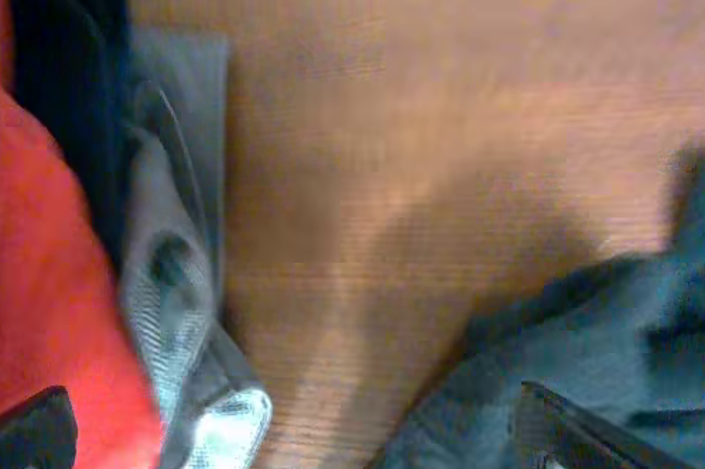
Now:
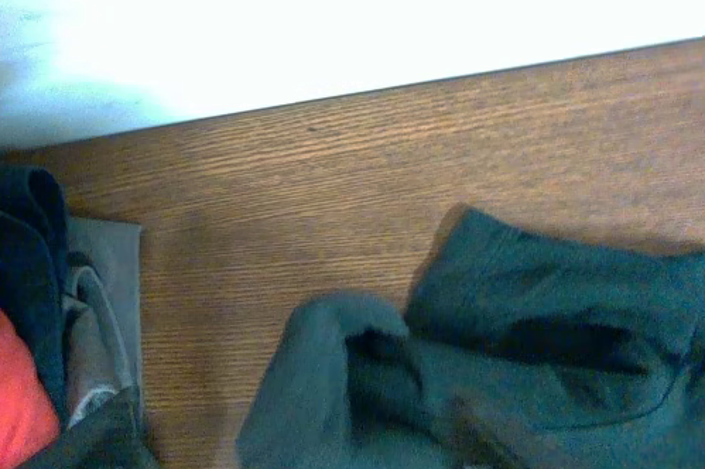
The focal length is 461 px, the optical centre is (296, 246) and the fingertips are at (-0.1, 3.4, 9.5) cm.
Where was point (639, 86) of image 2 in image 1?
out of view
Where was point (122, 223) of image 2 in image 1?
[204, 35]
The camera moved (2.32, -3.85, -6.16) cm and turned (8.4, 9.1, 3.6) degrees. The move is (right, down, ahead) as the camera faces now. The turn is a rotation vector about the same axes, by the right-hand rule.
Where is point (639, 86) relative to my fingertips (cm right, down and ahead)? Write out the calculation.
In image 1: out of view, so can't triangulate
Estimated depth ≈ 21.4 cm
Right of the camera ≈ 16.2 cm
Down from the camera ≈ -7.6 cm
Offset = (right, down, depth) - fingertips = (16.2, -7.6, 21.4) - (-0.1, 3.4, 9.5) = (16.3, -11.0, 11.9) cm
Between the fingers? no
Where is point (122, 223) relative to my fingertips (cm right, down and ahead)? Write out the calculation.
In image 1: (204, 35)
Lens distortion: small
Without the rotation = (204, 35) rotated by (-8.4, -9.1, -3.6) degrees = (121, 113)
Shift in y = 113 - 223 = -110 px
Pixels from centre = 113 - 246 = -133 px
Depth = (focal length · move down - pixels from centre · move ahead) / shift = (461 · (-3.85) - (-133) · (-6.16)) / (-110) = (-1774.85 - 819.28) / (-110) = -2594.13 / (-110) = 23.6 cm
Right of the camera = (x - centre x) · depth / focal length = (122 - 296) · 23.6 / 461 = -8.9 cm
Down from the camera = (y - centre y) · depth / focal length = (223 - 246) · 23.6 / 461 = -1.2 cm
Offset = (right, down, depth) - fingertips = (-8.9, -1.2, 23.6) - (-0.1, 3.4, 9.5) = (-8.8, -4.6, 14.1) cm
Between the fingers? no
